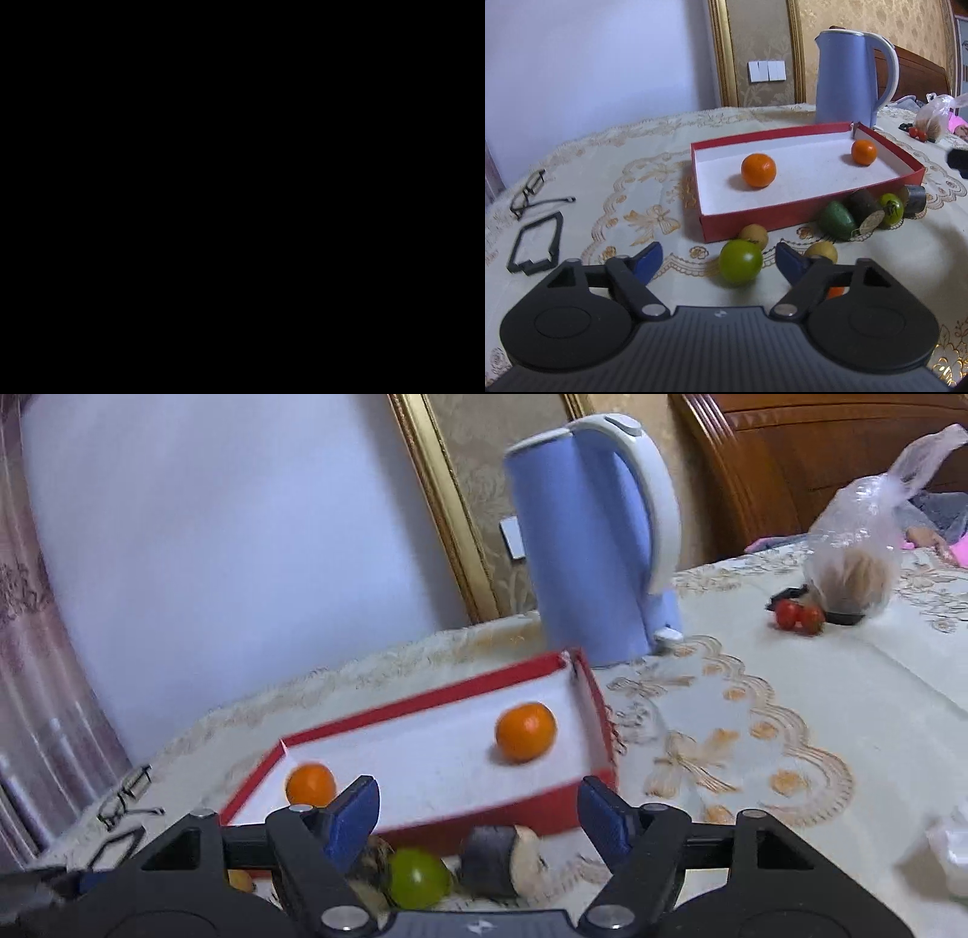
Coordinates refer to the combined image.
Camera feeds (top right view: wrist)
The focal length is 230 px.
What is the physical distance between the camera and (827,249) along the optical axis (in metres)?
0.16

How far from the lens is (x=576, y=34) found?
0.62 meters

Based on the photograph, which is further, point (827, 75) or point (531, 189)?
point (827, 75)

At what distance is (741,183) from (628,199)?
0.15 meters

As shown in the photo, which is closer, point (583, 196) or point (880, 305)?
point (880, 305)

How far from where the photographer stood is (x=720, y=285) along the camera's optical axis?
6.69 inches

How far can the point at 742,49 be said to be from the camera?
2.558ft

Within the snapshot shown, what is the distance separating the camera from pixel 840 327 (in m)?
0.05

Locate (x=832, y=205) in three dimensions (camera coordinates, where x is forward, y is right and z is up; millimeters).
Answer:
(194, 105, -14)

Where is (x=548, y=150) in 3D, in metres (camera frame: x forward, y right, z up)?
(0.816, -0.804, 0.189)

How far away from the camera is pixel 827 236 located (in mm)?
197

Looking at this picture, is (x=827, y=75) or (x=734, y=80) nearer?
(x=827, y=75)

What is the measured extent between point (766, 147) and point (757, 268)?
0.24 metres

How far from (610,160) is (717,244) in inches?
13.16

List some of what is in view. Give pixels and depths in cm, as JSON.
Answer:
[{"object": "green oval fruit", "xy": [838, 220], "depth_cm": 18.5}, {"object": "green round fruit", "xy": [740, 261], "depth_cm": 15.7}, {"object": "counter", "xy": [606, 168], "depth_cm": 39.4}, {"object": "shallow red box", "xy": [787, 216], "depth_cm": 20.5}]

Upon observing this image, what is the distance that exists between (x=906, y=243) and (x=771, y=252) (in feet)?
0.49

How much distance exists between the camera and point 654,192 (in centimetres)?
29.9

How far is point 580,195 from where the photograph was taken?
1.052ft
